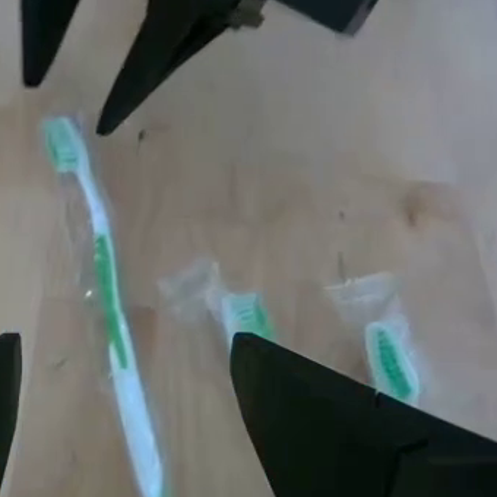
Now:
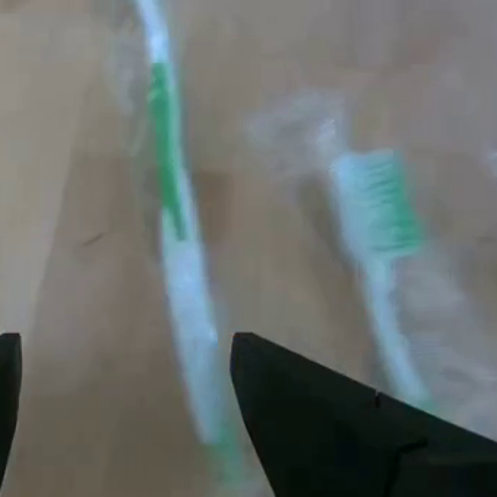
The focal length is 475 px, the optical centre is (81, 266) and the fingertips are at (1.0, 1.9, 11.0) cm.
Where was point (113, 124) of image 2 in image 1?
[69, 281]
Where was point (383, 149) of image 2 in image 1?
[252, 292]
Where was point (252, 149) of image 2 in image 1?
[167, 297]
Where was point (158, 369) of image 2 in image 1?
[114, 466]
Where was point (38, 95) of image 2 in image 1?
[13, 259]
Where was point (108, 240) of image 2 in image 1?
[71, 364]
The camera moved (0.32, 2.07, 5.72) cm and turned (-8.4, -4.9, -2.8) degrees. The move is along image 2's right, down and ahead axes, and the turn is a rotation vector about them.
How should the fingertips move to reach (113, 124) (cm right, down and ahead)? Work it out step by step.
In image 1: (69, 281)
Lens distortion: small
With the camera's turn undone = (69, 281) rotated by (8.4, 4.9, 2.8) degrees = (111, 211)
Parallax in y = 211 − 124 = 87 px
Pixels from centre = 211 − 266 = -55 px
Depth = (focal length × move down − pixels from centre × move ahead) / parallax = (475 × 2.07 − (-55) × 5.72) / 87 = (983.25 − (-314.6)) / 87 = 1297.85 / 87 = 14.9 cm
Right of the camera = (x − centre x) × depth / focal length = (113 − 81) × 14.9 / 475 = 1.0 cm
Down from the camera = (y − centre y) × depth / focal length = (124 − 266) × 14.9 / 475 = -4.5 cm
From the fingertips = (right, down, depth) − fingertips = (1.0, -4.5, 14.9) − (1.0, 1.9, 11.0) = (0.0, -6.4, 3.9) cm
If I closed now, would that point be between the fingertips? no
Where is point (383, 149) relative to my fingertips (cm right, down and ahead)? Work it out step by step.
In image 1: (252, 292)
Lens distortion: small
With the camera's turn undone = (252, 292) rotated by (8.4, 4.9, 2.8) degrees = (300, 232)
Parallax in x = 300 − 383 = -83 px
Pixels from centre = 300 − 81 = 219 px
Depth = (focal length × move right − pixels from centre × move ahead) / parallax = (475 × 0.32 − 219 × 5.72) / (-83) = (152 − 1252.68) / (-83) = -1100.68 / (-83) = 13.3 cm
Right of the camera = (x − centre x) × depth / focal length = (383 − 81) × 13.3 / 475 = 8.5 cm
Down from the camera = (y − centre y) × depth / focal length = (149 − 266) × 13.3 / 475 = -3.3 cm
From the fingertips = (right, down, depth) − fingertips = (8.5, -3.3, 13.3) − (1.0, 1.9, 11.0) = (7.5, -5.2, 2.3) cm
If I closed now, would that point be between the fingertips? no
